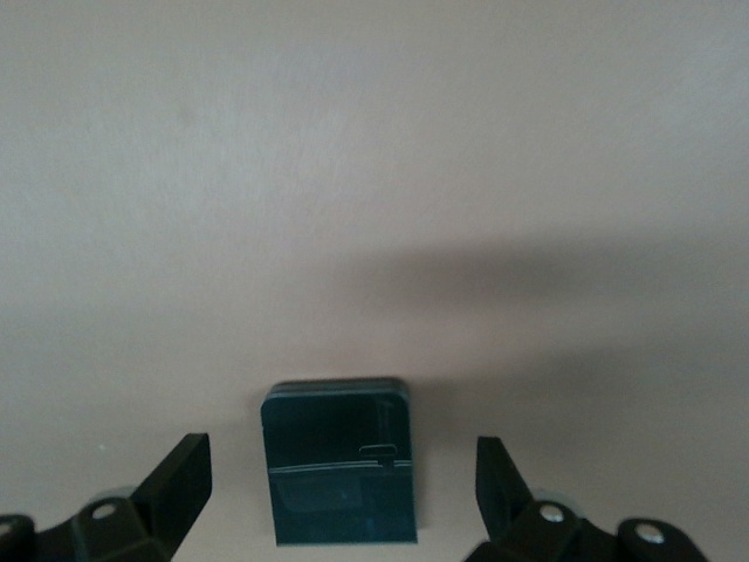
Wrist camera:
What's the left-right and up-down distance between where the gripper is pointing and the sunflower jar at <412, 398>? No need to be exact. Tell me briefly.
The camera can't see the sunflower jar from here.
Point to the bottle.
The camera can't see the bottle from here.
